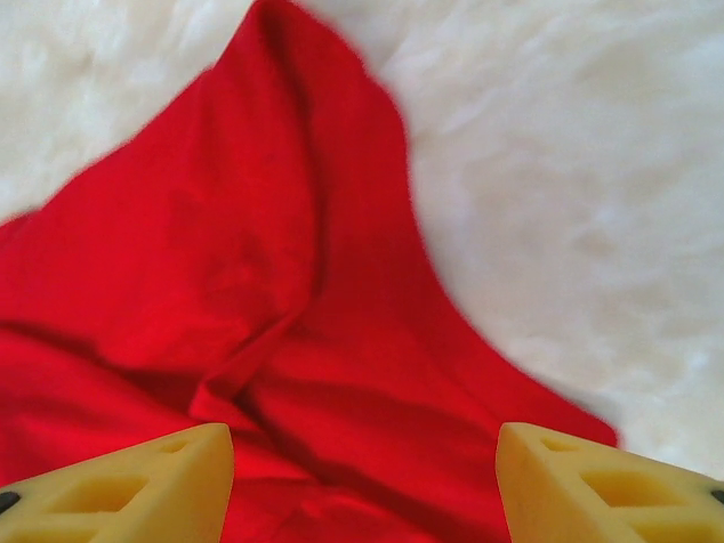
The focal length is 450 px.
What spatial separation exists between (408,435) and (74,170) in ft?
0.623

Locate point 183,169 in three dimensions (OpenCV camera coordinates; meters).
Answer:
(-0.075, -0.043, 0.189)

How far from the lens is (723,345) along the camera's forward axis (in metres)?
0.159

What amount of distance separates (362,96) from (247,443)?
5.77 inches

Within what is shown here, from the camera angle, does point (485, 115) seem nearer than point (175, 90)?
Yes

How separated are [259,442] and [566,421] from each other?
115mm

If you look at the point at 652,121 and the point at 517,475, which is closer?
the point at 517,475

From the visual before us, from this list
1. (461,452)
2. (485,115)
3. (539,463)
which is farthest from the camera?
(485,115)

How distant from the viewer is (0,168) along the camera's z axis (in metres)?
0.213

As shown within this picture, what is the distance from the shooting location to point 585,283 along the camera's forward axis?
16.9 cm

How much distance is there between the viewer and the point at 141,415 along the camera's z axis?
179mm

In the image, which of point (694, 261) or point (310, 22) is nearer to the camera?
point (694, 261)

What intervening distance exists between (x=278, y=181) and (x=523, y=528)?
0.489 ft

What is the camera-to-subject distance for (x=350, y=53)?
0.191 meters

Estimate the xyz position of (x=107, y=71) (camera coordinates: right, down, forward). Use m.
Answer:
(-0.121, -0.095, 0.212)

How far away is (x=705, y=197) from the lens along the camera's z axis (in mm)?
167

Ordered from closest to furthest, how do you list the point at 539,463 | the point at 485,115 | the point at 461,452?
the point at 539,463
the point at 461,452
the point at 485,115

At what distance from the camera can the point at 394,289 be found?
0.175m

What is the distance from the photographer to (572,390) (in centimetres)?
16.4

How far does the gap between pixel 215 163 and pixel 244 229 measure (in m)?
0.031

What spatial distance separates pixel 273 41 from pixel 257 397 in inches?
5.91

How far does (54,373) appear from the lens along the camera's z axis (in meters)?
0.185

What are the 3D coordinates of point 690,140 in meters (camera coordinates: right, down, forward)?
(0.126, -0.050, 0.171)
